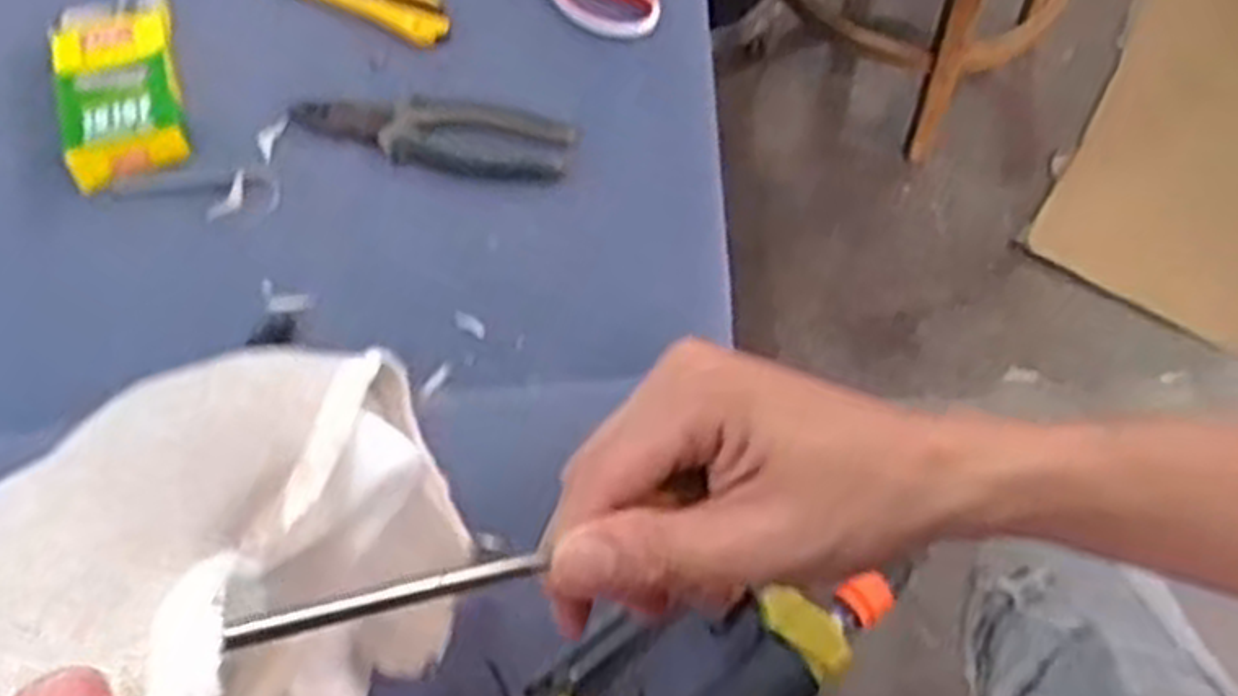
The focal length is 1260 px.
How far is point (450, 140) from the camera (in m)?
0.844
